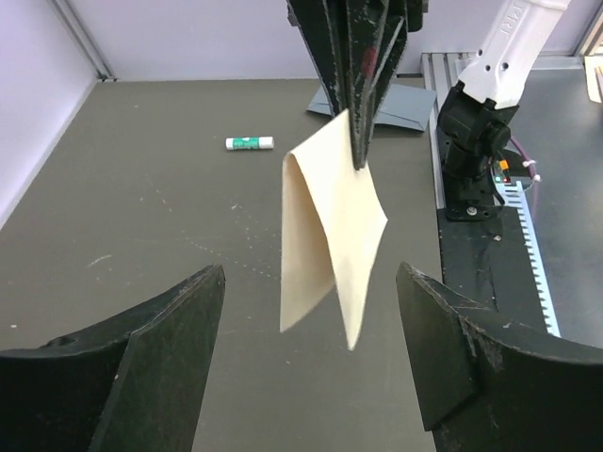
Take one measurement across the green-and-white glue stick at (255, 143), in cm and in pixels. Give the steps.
Real size: about 8.5 cm
Edges: (225, 143), (273, 143)
Size in pixels = 273 - 225 = 48 px
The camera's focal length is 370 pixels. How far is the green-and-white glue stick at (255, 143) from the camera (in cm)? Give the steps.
Depth = focal length * real size / size in pixels = 370 * 8.5 / 48 = 65.5 cm
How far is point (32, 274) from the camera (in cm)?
55.3
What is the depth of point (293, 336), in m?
0.465
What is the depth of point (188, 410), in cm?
10.8
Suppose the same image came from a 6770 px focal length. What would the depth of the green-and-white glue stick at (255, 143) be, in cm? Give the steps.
Depth = focal length * real size / size in pixels = 6770 * 8.5 / 48 = 1198.9 cm
